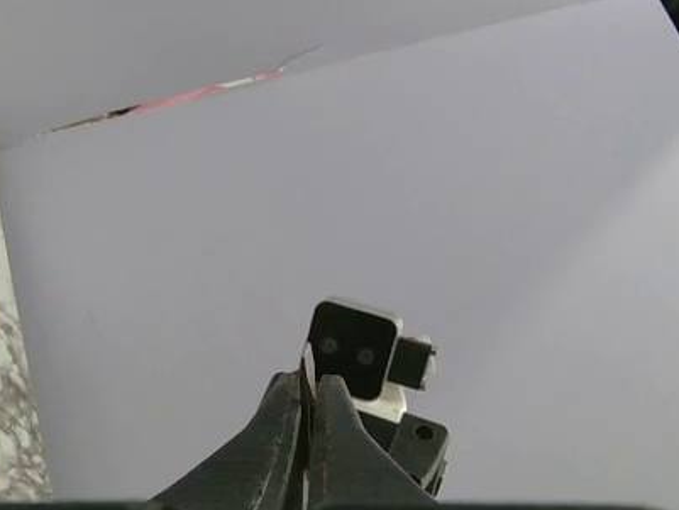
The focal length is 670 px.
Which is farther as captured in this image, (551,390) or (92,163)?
(92,163)

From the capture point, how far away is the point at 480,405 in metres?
0.776

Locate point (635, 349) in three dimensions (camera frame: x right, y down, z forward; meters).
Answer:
(0.358, 0.115, 0.791)

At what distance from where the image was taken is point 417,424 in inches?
10.72

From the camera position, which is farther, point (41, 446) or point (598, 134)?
point (598, 134)

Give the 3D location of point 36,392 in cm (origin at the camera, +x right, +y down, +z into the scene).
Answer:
(-35.7, 16.2, 77.0)

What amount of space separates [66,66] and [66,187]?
162 millimetres

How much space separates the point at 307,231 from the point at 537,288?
0.297 metres

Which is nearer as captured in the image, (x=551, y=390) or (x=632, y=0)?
(x=551, y=390)

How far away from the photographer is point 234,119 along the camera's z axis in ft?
2.947

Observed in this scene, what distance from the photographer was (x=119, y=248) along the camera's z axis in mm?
846

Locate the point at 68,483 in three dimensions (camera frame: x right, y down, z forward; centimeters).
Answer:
(-31.6, 26.6, 75.3)

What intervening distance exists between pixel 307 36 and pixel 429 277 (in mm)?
340

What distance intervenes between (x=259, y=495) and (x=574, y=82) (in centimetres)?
93.0

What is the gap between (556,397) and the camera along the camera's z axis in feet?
2.555

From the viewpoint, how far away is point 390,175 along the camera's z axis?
87.4 centimetres

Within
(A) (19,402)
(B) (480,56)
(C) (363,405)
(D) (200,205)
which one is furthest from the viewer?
(B) (480,56)

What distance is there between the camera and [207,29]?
79.2cm

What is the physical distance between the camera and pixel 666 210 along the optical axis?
846 mm

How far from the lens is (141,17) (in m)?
0.738

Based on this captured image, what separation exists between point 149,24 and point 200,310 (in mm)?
334

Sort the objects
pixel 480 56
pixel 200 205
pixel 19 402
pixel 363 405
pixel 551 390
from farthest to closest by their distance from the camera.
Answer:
pixel 480 56 > pixel 200 205 > pixel 551 390 > pixel 19 402 > pixel 363 405

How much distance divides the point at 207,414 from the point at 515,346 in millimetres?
381
